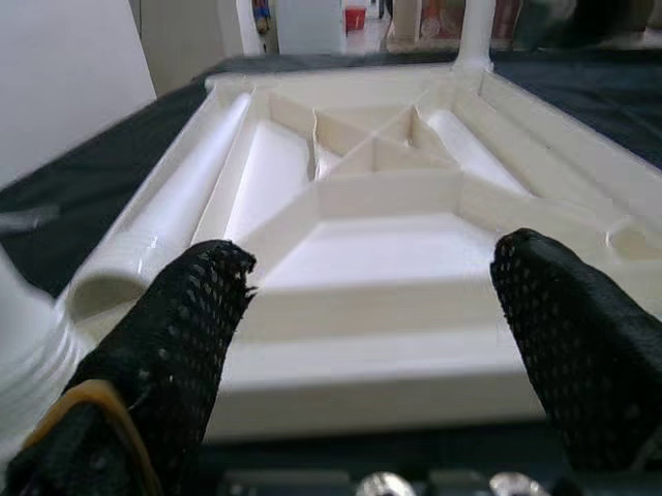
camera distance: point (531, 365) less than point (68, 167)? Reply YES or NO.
YES
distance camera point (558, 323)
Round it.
3 in, roughly.
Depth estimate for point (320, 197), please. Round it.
Maybe 9 in.
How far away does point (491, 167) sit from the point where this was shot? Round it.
Roughly 11 in from the viewpoint.
